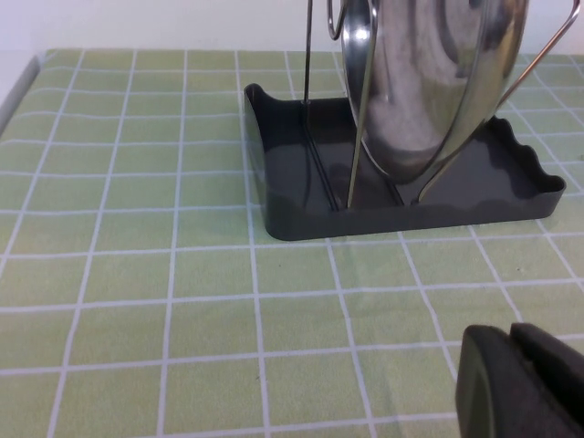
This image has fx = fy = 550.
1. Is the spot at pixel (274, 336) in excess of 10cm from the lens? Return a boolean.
true
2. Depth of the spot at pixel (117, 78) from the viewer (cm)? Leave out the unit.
52.5
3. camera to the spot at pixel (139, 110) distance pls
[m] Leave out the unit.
0.482
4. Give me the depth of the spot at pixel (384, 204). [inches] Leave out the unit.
15.5
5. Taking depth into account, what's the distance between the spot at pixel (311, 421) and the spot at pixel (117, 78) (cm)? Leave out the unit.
38.9
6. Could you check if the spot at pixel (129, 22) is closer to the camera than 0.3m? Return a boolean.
false
